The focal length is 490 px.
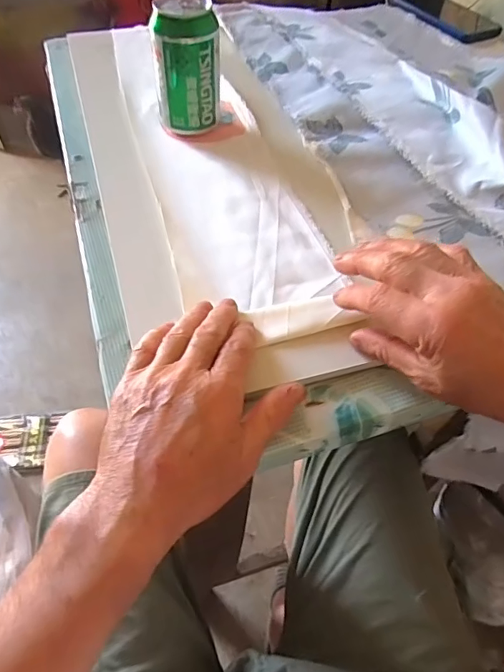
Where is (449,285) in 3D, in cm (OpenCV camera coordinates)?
(12.0, -3.0, 29.4)

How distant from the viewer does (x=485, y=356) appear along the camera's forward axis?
277 millimetres

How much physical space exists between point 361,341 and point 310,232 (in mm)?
132

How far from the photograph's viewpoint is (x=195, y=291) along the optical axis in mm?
383

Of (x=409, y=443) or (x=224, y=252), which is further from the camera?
(x=409, y=443)

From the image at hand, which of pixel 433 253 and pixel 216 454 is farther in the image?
pixel 433 253

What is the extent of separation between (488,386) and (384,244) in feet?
0.393

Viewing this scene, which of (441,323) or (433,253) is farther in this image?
(433,253)

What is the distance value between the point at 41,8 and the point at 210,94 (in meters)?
1.638

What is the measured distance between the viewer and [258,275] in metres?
0.397

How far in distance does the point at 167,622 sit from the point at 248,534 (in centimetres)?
49.2

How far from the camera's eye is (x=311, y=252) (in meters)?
0.417

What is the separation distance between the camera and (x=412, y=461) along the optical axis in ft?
1.714

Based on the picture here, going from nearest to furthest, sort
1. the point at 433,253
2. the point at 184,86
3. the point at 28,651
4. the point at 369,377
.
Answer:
the point at 28,651
the point at 433,253
the point at 369,377
the point at 184,86

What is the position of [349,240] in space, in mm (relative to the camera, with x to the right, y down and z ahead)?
(85, -84, 427)

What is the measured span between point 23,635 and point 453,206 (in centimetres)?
44.3

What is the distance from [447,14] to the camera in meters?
0.899

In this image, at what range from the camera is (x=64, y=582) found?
0.233 metres

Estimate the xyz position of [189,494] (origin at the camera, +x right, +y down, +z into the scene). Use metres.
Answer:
(-0.034, 0.087, 0.266)

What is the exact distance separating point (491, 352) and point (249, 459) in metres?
0.153

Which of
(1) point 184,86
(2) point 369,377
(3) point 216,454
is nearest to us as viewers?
(3) point 216,454

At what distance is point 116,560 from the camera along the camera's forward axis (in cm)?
24.0

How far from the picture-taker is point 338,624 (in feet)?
1.438
